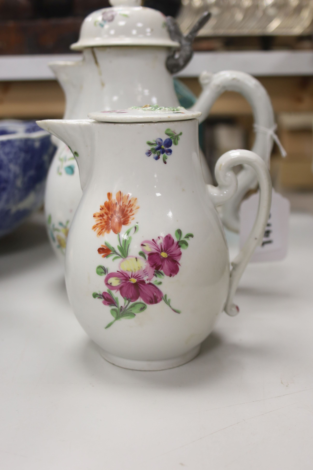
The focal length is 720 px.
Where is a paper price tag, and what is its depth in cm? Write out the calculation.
Pixel: (272, 229)
Endpoints: (258, 193), (271, 261)
Size in pixels = sqrt((271 - 258)^2 + (261 - 193)^2) = 69 px
True size ≈ 5.2 cm
Distance from the camera = focal length * true size / size in pixels = 720 * 5.2 / 69 = 54.3 cm
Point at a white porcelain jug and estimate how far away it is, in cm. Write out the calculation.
Pixel: (150, 236)
Endpoints: (145, 110), (158, 369)
Size in pixels = sqrt((158 - 145)^2 + (369 - 110)^2) = 259 px
True size ≈ 13.6 cm
Distance from the camera = focal length * true size / size in pixels = 720 * 13.6 / 259 = 37.8 cm
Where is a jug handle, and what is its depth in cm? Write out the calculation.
Pixel: (262, 214)
Endpoints: (236, 313), (242, 150)
Size in pixels = sqrt((242 - 236)^2 + (313 - 150)^2) = 163 px
True size ≈ 9.0 cm
Distance from the camera = focal length * true size / size in pixels = 720 * 9.0 / 163 = 39.8 cm
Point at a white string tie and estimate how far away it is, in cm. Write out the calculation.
Pixel: (273, 137)
Endpoints: (258, 124), (285, 156)
Size in pixels = sqrt((285 - 258)^2 + (156 - 124)^2) = 42 px
True size ≈ 3.0 cm
Distance from the camera = focal length * true size / size in pixels = 720 * 3.0 / 42 = 51.4 cm
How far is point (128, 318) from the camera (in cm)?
37.3
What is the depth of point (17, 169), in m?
0.538
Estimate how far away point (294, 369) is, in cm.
39.9
